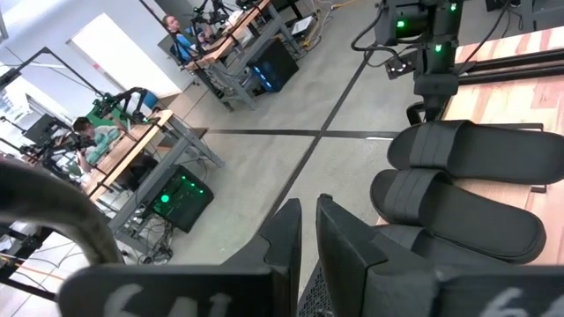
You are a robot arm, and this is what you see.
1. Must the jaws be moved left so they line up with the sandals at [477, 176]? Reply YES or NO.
NO.
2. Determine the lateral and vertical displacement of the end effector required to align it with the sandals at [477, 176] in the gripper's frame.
Right: 29.4 centimetres, down: 12.0 centimetres.
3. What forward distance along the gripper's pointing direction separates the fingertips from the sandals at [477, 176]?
About 31.7 centimetres.
